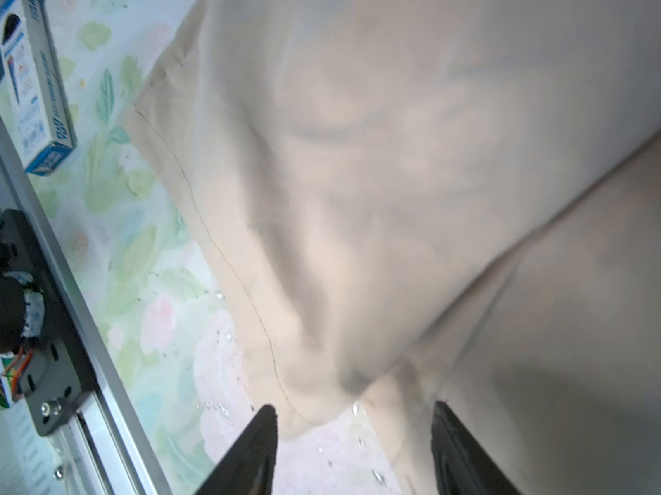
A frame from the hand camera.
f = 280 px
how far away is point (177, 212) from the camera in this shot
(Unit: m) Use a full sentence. In camera coordinates, point (177, 212) has a depth of 0.220 metres.
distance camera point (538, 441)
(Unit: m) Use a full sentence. The image puts point (538, 441) at a depth of 0.118 metres.
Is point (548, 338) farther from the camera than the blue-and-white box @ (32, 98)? No.
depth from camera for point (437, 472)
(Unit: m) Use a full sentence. Point (437, 472) has a depth from the camera of 0.082 metres.
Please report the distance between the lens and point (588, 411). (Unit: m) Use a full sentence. The distance from the camera to point (588, 411) is 0.112 metres.
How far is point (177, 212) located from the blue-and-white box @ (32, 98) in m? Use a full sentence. The 3D distance between point (177, 212) and the blue-and-white box @ (32, 98) comes to 0.198 metres.
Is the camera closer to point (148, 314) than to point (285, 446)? No.
